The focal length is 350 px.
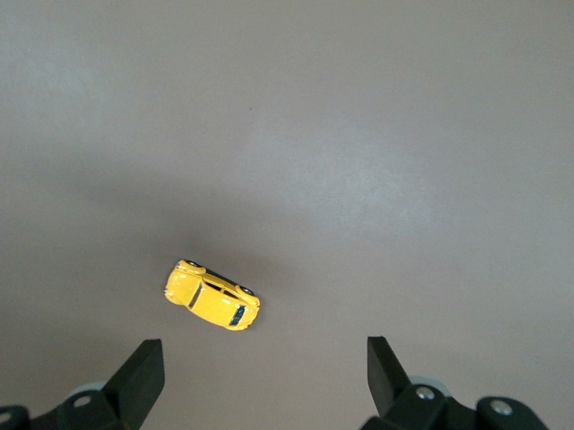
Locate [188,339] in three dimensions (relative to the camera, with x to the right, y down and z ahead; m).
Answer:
(-0.118, 0.146, 0.407)

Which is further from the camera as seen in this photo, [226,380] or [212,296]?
[226,380]

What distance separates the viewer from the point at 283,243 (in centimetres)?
39.7

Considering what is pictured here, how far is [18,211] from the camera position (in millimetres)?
391

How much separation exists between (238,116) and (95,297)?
26.6 centimetres

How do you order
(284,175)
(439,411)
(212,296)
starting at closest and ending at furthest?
(439,411) < (212,296) < (284,175)

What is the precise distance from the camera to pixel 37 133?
1.259 ft

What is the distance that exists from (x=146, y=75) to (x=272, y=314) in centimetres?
30.4

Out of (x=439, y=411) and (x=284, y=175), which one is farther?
(x=284, y=175)

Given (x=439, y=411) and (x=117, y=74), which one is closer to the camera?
(x=439, y=411)

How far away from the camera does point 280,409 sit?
41.4 cm

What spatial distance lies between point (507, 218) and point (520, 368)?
0.183 meters

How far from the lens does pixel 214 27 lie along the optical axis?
1.233ft

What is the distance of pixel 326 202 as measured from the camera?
0.394 m

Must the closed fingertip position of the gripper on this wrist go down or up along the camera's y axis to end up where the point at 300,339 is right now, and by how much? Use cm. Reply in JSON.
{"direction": "down", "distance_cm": 8.6}

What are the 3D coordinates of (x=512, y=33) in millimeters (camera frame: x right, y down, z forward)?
(247, -202, 380)

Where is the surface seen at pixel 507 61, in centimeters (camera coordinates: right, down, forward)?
(24.2, -17.3, 38.2)

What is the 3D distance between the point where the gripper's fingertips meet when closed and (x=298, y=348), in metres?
0.264

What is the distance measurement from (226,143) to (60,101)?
19.0 centimetres

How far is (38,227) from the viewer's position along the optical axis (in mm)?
393

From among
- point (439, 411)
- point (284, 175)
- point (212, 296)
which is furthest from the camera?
point (284, 175)

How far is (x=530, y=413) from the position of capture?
0.310 ft

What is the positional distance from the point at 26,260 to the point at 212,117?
0.270 m

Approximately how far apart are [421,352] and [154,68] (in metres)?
0.446

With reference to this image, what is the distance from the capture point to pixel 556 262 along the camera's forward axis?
40.2 centimetres

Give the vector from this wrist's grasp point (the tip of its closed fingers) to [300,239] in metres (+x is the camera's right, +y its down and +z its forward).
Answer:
(0.024, -0.033, 0.233)

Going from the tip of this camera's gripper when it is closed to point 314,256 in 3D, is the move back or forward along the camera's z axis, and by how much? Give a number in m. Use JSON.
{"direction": "forward", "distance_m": 0.235}
